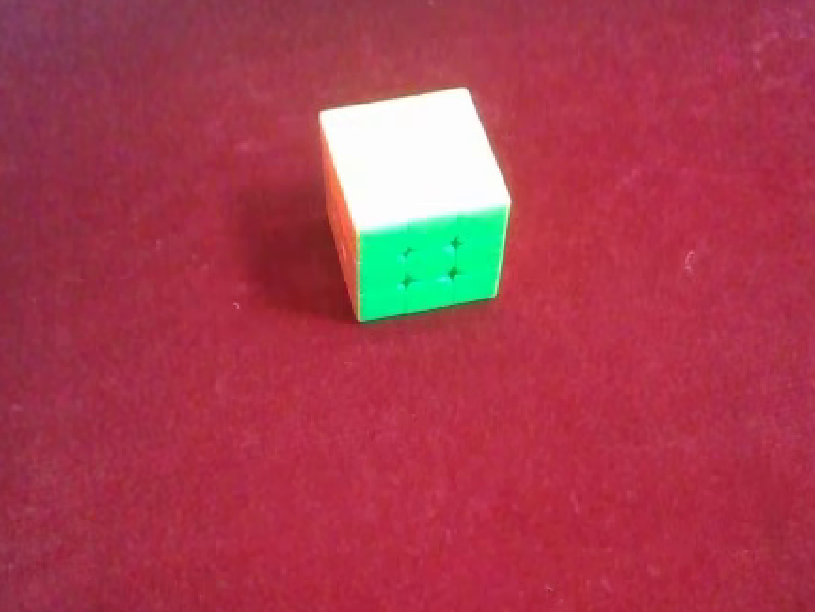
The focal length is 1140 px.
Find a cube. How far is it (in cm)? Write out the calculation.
Location: (416, 202)
Edge pixels: (399, 99), (437, 308)
Span in pixels = sqrt((437 - 399)^2 + (308 - 99)^2) = 212 px
Physical span ≈ 7.7 cm
Distance = focal length * physical span / span in pixels = 1140 * 7.7 / 212 = 41.4 cm
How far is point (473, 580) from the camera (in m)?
0.39
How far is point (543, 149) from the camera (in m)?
0.49
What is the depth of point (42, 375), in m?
0.41
